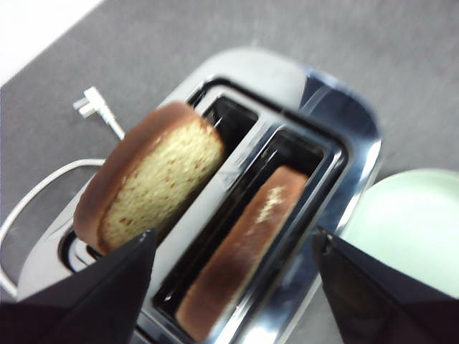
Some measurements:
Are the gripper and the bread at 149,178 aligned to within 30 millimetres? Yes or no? No
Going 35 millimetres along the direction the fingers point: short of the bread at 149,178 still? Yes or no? Yes
